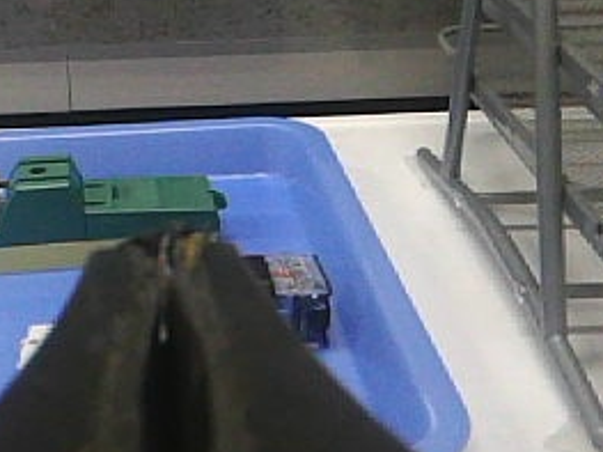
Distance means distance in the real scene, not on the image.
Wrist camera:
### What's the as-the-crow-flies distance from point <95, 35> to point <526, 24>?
31.7 centimeters

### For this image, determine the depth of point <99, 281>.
10.6 centimeters

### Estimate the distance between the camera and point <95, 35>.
72.8 centimeters

